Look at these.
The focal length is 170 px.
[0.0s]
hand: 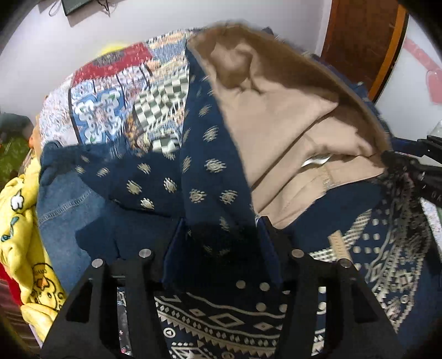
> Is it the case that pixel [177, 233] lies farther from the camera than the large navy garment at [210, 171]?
no
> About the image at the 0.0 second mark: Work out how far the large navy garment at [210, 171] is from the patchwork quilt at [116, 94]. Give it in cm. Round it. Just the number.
35
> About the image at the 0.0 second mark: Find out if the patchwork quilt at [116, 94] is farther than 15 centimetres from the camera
yes
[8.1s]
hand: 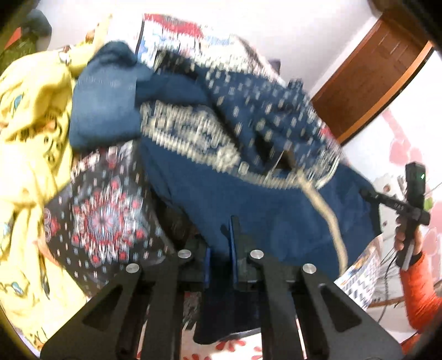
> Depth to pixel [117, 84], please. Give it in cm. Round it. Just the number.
24
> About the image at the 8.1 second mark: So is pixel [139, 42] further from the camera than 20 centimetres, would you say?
yes
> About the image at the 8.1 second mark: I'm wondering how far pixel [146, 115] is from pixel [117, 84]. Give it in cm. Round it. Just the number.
12
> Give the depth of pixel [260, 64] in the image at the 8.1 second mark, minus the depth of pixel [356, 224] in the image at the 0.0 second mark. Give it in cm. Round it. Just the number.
46
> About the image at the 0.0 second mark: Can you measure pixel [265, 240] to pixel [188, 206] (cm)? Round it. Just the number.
6
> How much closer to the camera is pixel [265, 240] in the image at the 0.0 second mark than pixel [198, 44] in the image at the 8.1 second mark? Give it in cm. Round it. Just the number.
36
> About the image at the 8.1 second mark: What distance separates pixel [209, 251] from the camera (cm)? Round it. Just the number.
8
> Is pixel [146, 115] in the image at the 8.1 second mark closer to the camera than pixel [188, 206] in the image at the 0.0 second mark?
no
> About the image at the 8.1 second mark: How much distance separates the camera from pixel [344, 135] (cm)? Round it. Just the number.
108
